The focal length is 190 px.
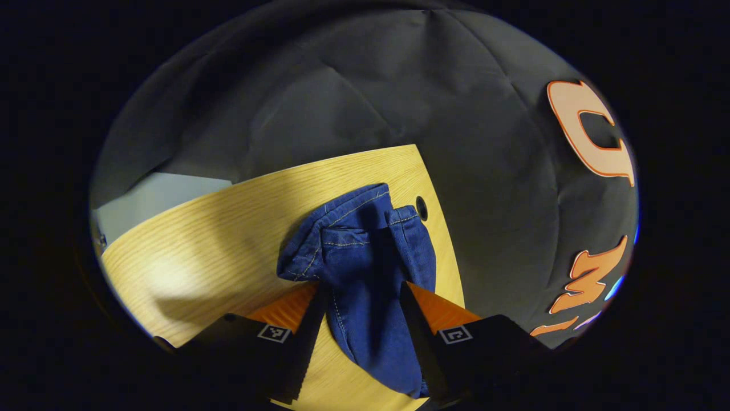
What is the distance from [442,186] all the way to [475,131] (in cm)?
20.3

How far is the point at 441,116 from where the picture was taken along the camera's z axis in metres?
0.35

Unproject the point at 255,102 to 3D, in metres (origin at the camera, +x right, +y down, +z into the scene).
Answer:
(-0.325, -0.362, 0.376)

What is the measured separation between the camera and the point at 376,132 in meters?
0.46

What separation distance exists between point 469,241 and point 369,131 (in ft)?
1.56

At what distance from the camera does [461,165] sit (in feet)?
1.35

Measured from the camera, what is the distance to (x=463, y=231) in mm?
498

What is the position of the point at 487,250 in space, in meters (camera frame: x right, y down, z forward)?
(0.378, 0.141, 0.457)

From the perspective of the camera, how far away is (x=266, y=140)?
20.54 inches

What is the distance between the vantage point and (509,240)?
39.5cm

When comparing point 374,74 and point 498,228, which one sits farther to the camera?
point 498,228

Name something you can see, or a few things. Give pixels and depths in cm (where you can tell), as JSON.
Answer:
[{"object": "wooden table", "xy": [217, 240]}, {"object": "black cloth wall", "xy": [353, 91], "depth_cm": 38.0}, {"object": "blue jeans", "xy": [365, 269]}, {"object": "cuffs", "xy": [353, 220]}]

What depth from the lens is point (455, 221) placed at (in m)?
0.50

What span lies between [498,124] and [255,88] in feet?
2.13

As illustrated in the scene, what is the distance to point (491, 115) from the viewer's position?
28.8 cm

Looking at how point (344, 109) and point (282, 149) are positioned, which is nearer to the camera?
point (344, 109)

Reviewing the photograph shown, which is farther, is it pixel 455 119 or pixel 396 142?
pixel 396 142

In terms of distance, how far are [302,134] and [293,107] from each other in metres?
0.11
